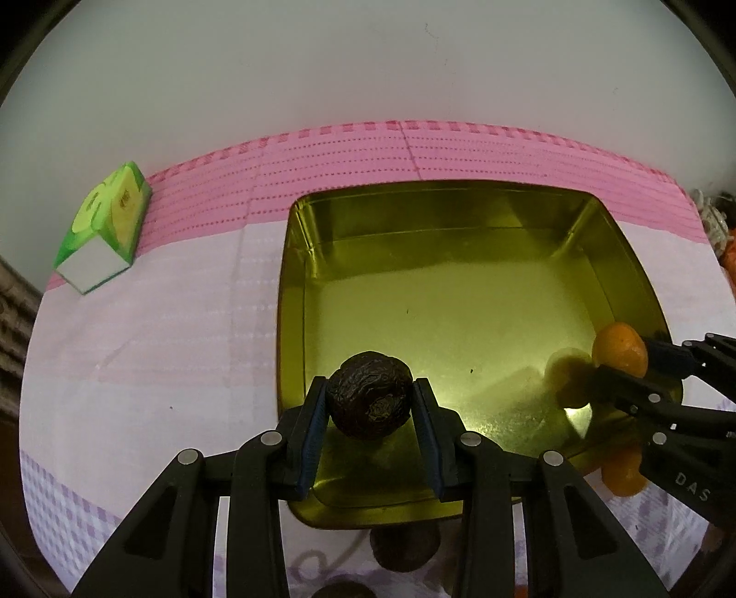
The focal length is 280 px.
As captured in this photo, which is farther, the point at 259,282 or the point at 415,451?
the point at 259,282

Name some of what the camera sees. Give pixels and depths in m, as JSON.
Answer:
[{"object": "dark wrinkled fruit", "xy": [375, 396], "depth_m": 0.107}, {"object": "gold tin", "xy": [460, 221], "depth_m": 0.194}]

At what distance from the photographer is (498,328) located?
166 mm

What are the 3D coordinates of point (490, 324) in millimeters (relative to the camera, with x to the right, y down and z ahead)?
(77, 9, 168)

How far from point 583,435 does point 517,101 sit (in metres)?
0.365

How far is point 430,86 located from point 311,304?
0.282 m

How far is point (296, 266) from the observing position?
0.511 feet

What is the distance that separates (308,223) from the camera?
0.564 feet

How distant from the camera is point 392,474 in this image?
131 mm

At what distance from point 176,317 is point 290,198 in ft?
0.453

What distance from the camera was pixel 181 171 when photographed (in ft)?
0.897

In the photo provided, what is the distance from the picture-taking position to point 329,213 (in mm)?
173

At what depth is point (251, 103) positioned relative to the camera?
24.1cm

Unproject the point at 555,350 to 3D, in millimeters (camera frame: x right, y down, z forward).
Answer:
(124, 26, 157)

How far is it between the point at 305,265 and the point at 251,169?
165 mm

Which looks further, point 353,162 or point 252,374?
point 353,162

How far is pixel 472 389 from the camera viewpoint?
150mm

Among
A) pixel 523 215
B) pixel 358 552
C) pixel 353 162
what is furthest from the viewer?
pixel 353 162
